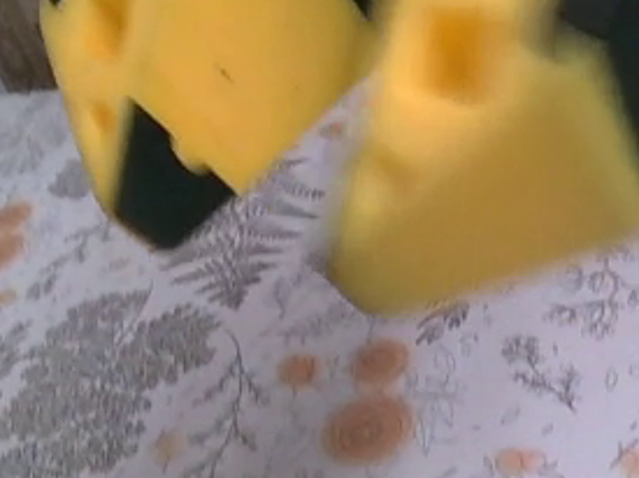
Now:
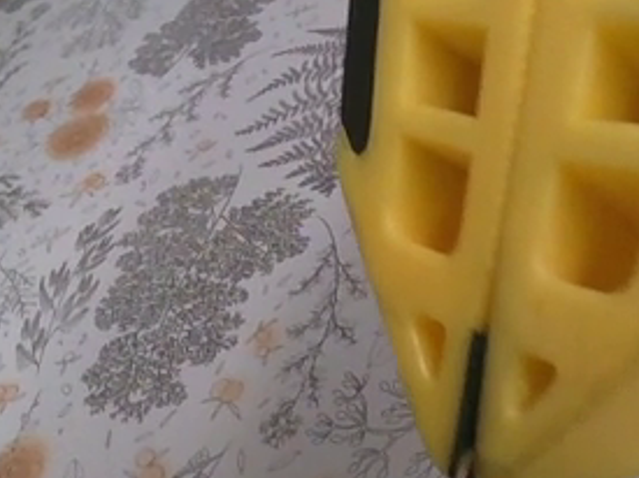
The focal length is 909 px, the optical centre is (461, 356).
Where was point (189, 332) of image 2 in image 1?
[90, 441]
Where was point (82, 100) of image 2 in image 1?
out of view
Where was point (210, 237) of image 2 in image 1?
[117, 350]
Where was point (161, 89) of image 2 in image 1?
[78, 211]
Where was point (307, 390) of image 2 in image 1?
out of view
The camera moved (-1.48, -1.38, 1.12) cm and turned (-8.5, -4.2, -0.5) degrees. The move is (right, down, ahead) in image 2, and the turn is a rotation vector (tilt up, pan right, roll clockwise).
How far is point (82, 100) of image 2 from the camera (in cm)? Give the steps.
Match in image 1: out of view, so can't triangulate
Depth ≈ 56.1 cm
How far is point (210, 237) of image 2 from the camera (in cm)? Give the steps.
Match in image 1: (117, 350)
Lens distortion: small
Corrected for the turn = (117, 350) rotated by (8.5, 4.2, 0.5) degrees = (188, 213)
Parallax in y = 213 - 237 = -24 px
Pixels from centre = 213 - 356 = -143 px
Depth = (focal length * move down - pixels from centre * move ahead) / parallax = (909 * (-1.38) - (-143) * 1.12) / (-24) = (-1254.42 - (-160.16)) / (-24) = -1094.26 / (-24) = 45.6 cm
